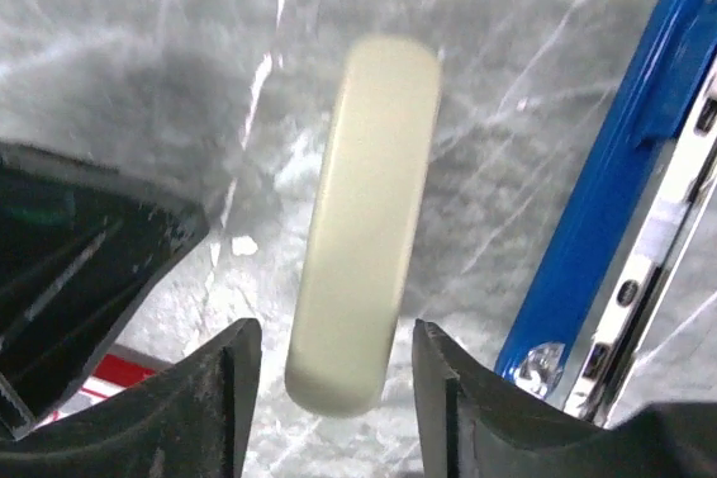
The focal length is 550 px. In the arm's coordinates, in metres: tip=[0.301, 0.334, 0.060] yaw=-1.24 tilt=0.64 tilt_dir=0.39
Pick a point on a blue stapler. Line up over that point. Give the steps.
Blue stapler: at (707, 60)
Where the gripper would land: (335, 335)
Error right in the image ≈ 0.101 m
Error up in the image ≈ 0.072 m
Image right, in the arm's axes = (cos(yaw), sin(yaw)) = (cos(-1.24), sin(-1.24)) = (0.325, -0.946)
Image up, in the arm's axes = (-sin(yaw), cos(yaw)) = (0.946, 0.325)
Move = error right × image right + error up × image up = 0.101 × (0.325, -0.946) + 0.072 × (0.946, 0.325) = (0.101, -0.072) m
New position = tip + move = (0.301, 0.334) + (0.101, -0.072) = (0.402, 0.262) m
Distance to move = √(0.101² + (-0.072)²) = 0.124 m
Already lined up (within 0.02 m)? 0.124 ≥ 0.02, so no
